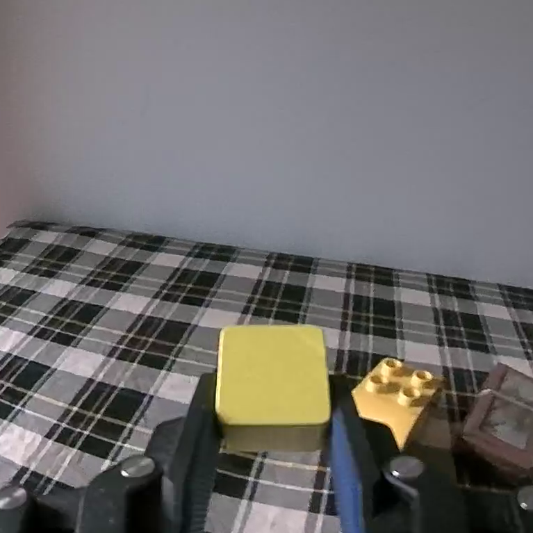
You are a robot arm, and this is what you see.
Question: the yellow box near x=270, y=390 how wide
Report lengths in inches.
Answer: Approx. 1.1 inches.

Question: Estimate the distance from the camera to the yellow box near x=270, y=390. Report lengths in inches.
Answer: Approx. 4.1 inches.

